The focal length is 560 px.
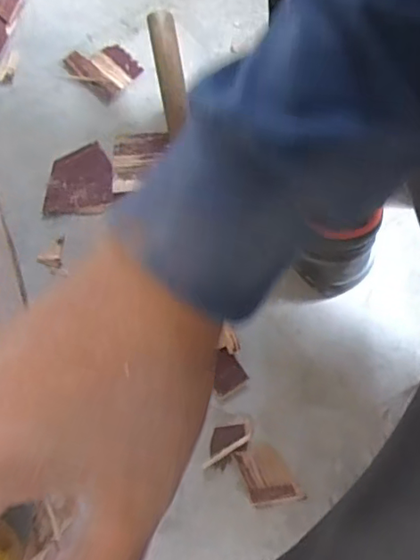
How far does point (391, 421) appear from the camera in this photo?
63.1cm

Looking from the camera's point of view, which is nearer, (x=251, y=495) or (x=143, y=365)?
(x=143, y=365)

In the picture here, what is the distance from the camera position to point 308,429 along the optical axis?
24.32 inches

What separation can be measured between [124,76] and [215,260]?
23.65 inches

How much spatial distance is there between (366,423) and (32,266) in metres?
0.42

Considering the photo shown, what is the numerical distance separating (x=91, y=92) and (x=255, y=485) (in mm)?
507

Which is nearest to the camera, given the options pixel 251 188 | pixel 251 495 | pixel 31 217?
pixel 251 188

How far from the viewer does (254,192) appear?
0.563 ft

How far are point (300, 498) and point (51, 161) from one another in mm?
478

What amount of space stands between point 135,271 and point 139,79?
1.949 feet

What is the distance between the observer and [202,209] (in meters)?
0.17

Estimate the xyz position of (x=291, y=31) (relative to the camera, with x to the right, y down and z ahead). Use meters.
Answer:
(0.026, -0.079, 0.175)

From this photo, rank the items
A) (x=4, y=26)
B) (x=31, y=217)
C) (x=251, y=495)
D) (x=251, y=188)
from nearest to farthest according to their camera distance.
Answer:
(x=251, y=188)
(x=251, y=495)
(x=31, y=217)
(x=4, y=26)

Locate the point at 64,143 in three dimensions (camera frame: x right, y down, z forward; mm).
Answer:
(-177, -167, 690)

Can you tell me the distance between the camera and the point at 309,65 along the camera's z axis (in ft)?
0.54

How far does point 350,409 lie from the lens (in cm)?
62.7

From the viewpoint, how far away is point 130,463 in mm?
181

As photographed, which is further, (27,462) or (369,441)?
(369,441)

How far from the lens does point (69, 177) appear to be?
26.62 inches

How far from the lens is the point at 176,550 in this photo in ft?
1.91

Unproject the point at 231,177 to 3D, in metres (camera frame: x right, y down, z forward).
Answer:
(0.007, -0.032, 0.171)

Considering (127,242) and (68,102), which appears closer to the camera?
(127,242)

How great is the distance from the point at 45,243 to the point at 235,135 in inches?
20.85
